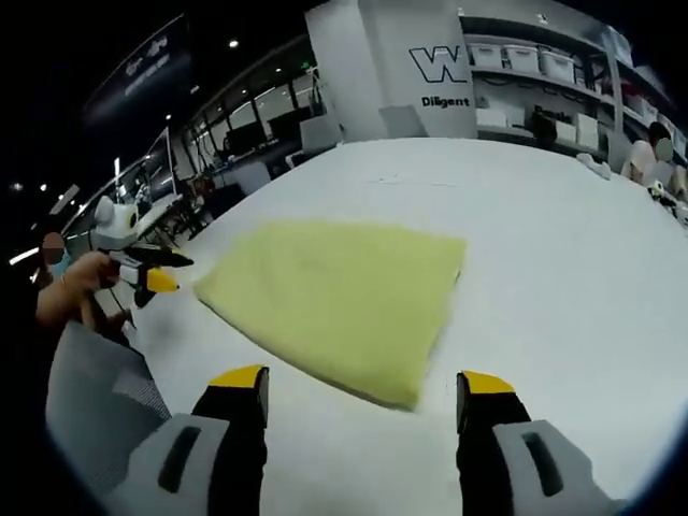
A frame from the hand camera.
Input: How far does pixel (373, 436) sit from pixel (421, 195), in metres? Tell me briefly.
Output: Straight line: 0.398 metres.
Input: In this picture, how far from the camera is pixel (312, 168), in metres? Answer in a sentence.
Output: It's roughly 0.771 metres from the lens.
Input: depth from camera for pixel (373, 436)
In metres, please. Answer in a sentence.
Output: It's 0.134 metres away.
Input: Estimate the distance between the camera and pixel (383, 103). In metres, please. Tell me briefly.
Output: Around 1.927 metres.
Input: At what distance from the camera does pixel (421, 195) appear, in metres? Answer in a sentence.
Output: Its depth is about 0.408 metres.
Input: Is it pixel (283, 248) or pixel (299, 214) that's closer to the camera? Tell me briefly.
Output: Looks like pixel (283, 248).
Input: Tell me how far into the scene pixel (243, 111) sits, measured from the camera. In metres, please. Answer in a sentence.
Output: I'd say 3.178 metres.
